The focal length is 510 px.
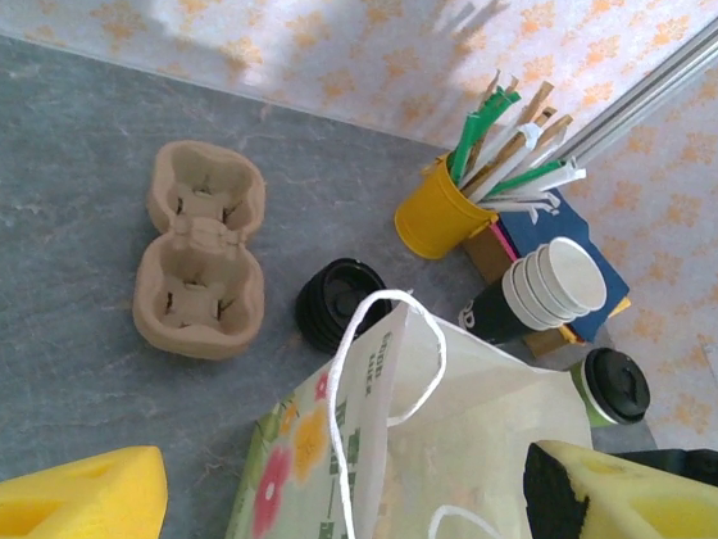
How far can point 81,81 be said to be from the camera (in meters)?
0.544

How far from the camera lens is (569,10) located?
0.698m

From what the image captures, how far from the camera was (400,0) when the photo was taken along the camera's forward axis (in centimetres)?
63.0

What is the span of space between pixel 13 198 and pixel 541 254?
525 millimetres

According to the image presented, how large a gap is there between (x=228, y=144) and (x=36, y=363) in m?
0.331

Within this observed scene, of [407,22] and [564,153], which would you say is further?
[564,153]

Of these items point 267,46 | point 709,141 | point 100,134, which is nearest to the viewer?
point 100,134

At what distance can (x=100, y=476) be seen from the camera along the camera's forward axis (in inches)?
2.97

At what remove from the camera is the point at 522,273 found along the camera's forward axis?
22.19 inches

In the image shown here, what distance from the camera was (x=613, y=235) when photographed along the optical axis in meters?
0.895

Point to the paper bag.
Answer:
(355, 474)

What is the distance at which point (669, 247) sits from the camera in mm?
815

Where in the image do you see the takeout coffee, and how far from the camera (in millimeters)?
(612,384), 556 millimeters

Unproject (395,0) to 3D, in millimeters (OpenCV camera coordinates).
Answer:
(45, -330, 628)

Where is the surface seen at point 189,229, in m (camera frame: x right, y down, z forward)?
(-0.153, -0.036, 0.448)

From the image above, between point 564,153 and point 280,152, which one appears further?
point 564,153

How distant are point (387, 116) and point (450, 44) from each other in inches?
5.50

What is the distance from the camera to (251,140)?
2.071 ft

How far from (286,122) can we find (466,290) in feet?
1.094
